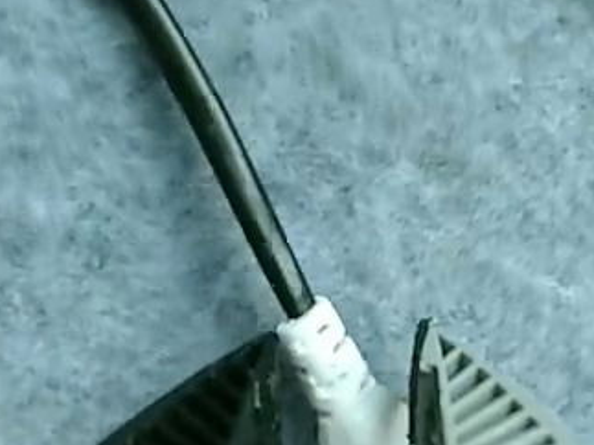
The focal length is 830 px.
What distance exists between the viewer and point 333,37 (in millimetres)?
124

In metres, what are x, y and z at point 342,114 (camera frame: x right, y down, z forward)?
(0.007, -0.016, 0.126)

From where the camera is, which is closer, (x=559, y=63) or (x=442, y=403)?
(x=442, y=403)

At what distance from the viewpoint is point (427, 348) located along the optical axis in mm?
122

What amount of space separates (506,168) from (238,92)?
0.045 meters

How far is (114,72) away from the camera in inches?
4.67

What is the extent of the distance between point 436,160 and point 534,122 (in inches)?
0.69

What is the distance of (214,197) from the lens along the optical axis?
12.4cm

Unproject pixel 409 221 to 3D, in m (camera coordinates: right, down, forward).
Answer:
(0.018, 0.000, 0.130)

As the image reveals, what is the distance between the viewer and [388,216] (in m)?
0.129

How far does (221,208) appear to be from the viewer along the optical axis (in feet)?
0.407

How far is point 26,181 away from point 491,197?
0.232 ft

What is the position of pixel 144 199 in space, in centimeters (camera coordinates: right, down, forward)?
(-2.2, -0.3, 12.2)

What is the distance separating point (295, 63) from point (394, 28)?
1.6cm

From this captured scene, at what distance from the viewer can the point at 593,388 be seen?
141 mm

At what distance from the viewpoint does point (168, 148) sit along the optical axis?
0.121 meters

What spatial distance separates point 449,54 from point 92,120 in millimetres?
54

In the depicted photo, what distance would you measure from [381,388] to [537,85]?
2.13 inches

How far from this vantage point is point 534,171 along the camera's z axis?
0.438ft

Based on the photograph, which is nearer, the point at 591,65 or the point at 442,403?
the point at 442,403
